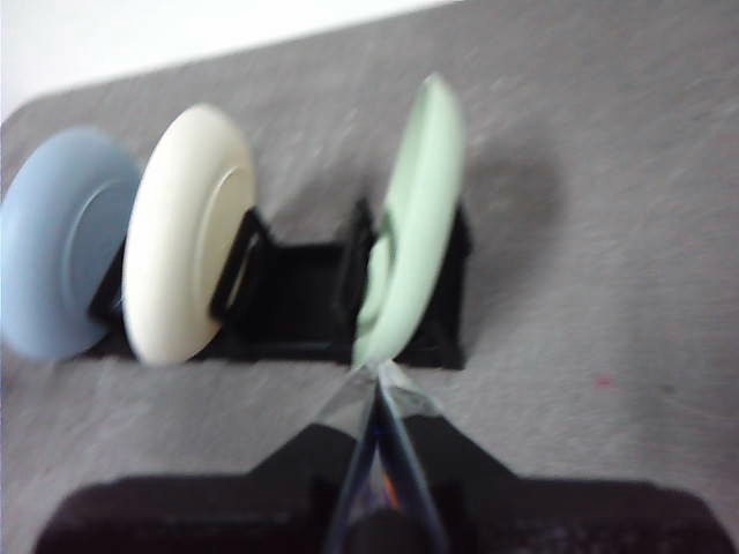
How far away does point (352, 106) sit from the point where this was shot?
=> 24.0 in
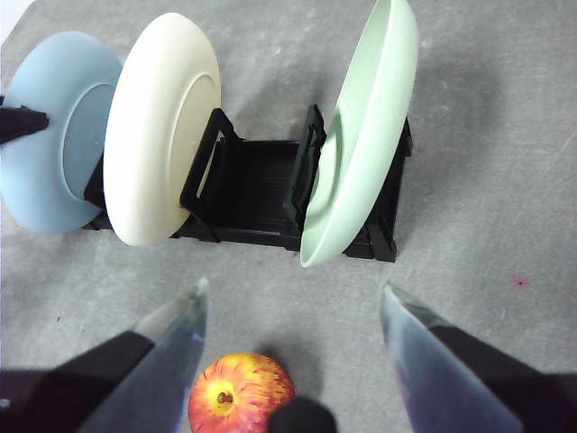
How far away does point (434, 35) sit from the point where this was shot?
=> 17.2 in
